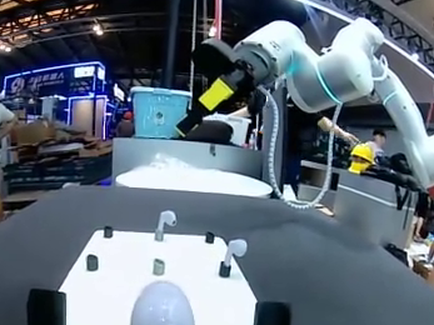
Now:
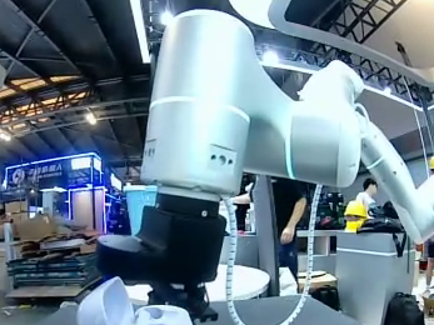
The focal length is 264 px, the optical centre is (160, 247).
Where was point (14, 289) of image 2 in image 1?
[9, 194]
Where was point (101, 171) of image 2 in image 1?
[105, 81]
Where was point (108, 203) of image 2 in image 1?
[109, 112]
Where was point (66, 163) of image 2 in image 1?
[69, 71]
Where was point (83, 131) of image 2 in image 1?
[88, 42]
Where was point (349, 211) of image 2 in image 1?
[356, 152]
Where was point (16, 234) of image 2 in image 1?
[14, 139]
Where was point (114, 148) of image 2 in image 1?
[120, 59]
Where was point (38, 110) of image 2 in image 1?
[41, 21]
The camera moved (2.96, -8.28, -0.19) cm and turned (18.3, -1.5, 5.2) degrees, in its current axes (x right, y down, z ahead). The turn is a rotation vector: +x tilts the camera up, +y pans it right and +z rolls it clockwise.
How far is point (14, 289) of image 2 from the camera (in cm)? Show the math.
Match in image 1: (9, 194)
Lens distortion: too large to triangulate
Depth ≈ 288.4 cm
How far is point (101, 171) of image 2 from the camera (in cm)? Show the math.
Match in image 1: (105, 81)
Lens distortion: too large to triangulate
Depth ≈ 543.5 cm
